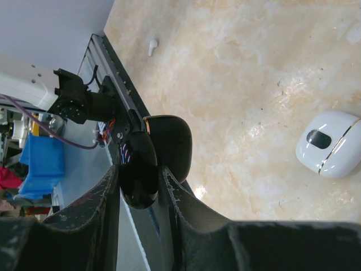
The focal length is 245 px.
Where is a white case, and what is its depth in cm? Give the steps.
Position in the image: (335, 144)
Edges: (315, 172), (354, 116)
Apparent span = sqrt((354 - 315)**2 + (172 - 116)**2) = 68 px
Real span ~ 5.2 cm
Distance = focal length * real span / apparent span = 245 * 5.2 / 68 = 18.7 cm
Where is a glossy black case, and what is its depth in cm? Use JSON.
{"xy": [170, 141], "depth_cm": 14.8}
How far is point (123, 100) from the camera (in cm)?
53.5
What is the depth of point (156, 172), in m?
0.13
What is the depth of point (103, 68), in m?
0.64
